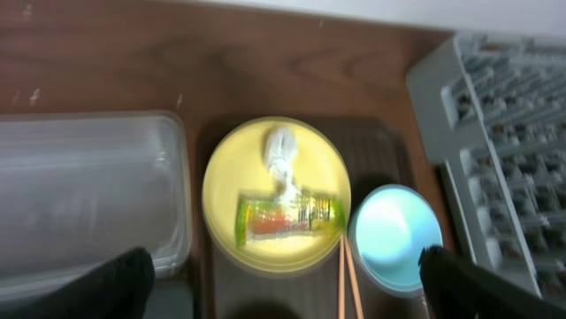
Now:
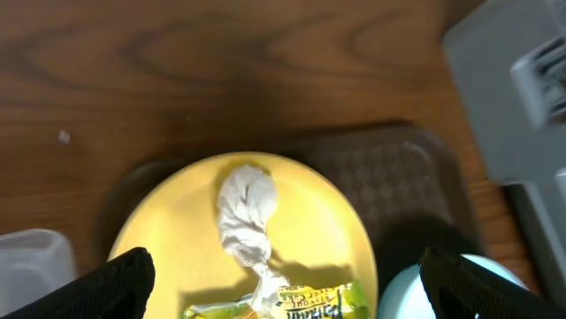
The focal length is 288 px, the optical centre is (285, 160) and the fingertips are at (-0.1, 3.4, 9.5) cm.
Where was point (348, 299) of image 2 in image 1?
[334, 209]
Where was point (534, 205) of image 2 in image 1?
[448, 174]
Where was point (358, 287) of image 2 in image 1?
[340, 204]
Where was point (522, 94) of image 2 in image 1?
[445, 108]
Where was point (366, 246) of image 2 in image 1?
[346, 182]
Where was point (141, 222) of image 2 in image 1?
[223, 149]
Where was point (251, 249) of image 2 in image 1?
[283, 171]
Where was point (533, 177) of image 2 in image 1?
[447, 155]
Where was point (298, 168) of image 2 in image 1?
[311, 133]
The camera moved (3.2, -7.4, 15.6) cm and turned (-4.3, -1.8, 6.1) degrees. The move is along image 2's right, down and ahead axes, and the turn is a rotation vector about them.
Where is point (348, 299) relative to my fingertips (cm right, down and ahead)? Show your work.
Same point in image 1: (334, 209)
Lens distortion: small
With the camera's turn undone = (334, 209) rotated by (4.3, 1.8, -6.1) degrees = (347, 181)
Shift in y = 181 - 299 = -118 px
Pixels from centre = 181 - 160 = 21 px
Depth = (focal length * move down - pixels from centre * move ahead) / shift = (288 * (-7.4) - 21 * 15.6) / (-118) = (-2131.2 - 327.6) / (-118) = -2458.8 / (-118) = 20.8 cm
Right of the camera = (x - centre x) * depth / focal length = (348 - 285) * 20.8 / 288 = 4.6 cm
Down from the camera = (y - centre y) * depth / focal length = (299 - 160) * 20.8 / 288 = 10.0 cm
From the fingertips = (right, down, depth) - fingertips = (4.6, 10.0, 20.8) - (-0.1, 3.4, 9.5) = (4.7, 6.6, 11.3) cm
Would the fingertips close on that exact spot? no
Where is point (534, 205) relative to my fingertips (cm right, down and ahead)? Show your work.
Same point in image 1: (448, 174)
Lens distortion: small
With the camera's turn undone = (448, 174) rotated by (4.3, 1.8, -6.1) degrees = (460, 134)
Shift in x = 460 - 534 = -74 px
Pixels from centre = 460 - 285 = 175 px
Depth = (focal length * move right - pixels from centre * move ahead) / shift = (288 * 3.2 - 175 * 15.6) / (-74) = (921.6 - 2730) / (-74) = -1808.4 / (-74) = 24.4 cm
Right of the camera ~ 21.4 cm
Down from the camera ~ 3.9 cm
From the fingertips = (right, down, depth) - fingertips = (21.4, 3.9, 24.4) - (-0.1, 3.4, 9.5) = (21.5, 0.5, 14.9) cm
Would the fingertips close on that exact spot? no
